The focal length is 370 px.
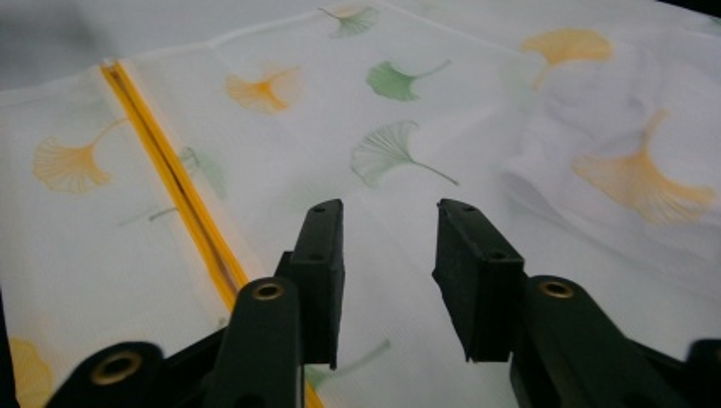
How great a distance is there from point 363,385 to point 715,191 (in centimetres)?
17.6

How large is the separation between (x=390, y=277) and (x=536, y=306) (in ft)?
0.357

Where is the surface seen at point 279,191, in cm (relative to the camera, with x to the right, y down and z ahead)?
(-4.4, -0.8, 20.4)

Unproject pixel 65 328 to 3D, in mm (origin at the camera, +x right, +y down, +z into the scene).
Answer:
(-128, 54, 160)

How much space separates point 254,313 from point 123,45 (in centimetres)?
32.6

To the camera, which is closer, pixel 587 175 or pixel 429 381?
pixel 429 381

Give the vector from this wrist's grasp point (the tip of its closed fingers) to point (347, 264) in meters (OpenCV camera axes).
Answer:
(-0.014, 0.020, 0.063)

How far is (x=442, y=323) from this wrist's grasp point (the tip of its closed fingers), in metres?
0.071

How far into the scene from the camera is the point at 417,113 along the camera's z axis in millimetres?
237

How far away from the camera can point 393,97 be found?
0.818 feet

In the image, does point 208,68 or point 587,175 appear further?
point 208,68

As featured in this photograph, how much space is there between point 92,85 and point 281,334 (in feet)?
0.929

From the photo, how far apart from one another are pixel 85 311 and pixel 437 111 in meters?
0.217

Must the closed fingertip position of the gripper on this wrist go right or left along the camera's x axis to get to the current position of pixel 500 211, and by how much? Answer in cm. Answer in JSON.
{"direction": "right", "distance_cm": 6.5}

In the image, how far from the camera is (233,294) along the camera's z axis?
0.171m

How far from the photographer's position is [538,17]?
32.0cm

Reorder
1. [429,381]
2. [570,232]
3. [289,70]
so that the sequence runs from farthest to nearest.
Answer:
1. [289,70]
2. [570,232]
3. [429,381]

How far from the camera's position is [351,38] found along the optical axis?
304mm

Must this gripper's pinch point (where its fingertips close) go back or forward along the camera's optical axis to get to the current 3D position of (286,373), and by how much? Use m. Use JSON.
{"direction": "back", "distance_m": 0.060}

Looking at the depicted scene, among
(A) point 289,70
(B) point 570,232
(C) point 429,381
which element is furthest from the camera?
(A) point 289,70

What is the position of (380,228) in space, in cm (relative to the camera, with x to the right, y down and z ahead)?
(1.1, 1.2, 18.6)

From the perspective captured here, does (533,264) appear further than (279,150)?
No

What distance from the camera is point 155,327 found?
0.161 m

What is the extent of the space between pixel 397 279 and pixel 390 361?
0.117 feet

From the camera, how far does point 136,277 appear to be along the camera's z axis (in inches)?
6.89

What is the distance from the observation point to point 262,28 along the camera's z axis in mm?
319

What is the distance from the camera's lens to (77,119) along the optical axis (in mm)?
238
